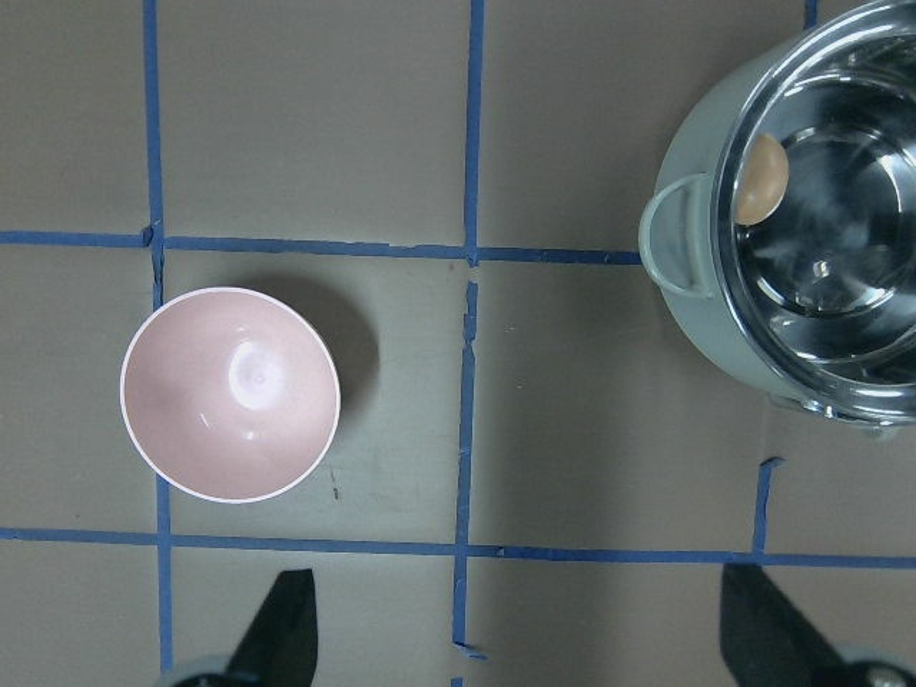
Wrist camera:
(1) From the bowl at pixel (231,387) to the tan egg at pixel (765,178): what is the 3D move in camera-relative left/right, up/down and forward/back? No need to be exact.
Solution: right 15 inches, up 5 inches, back 3 inches
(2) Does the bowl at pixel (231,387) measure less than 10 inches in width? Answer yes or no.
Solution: yes
